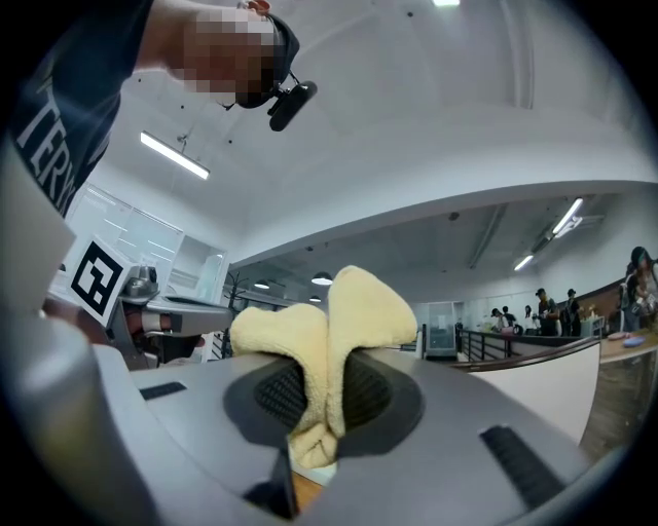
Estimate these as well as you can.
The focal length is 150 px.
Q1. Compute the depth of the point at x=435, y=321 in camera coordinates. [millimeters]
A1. Close to 4407 mm.

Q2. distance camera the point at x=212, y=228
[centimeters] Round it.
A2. Roughly 254 cm from the viewpoint.

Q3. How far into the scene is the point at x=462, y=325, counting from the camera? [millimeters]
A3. Close to 3824 mm.

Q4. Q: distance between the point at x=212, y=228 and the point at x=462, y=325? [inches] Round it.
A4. Around 277 in, point to point.

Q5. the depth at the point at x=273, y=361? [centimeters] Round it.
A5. Close to 7 cm.

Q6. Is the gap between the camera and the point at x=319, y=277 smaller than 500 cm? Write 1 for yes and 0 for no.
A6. 1

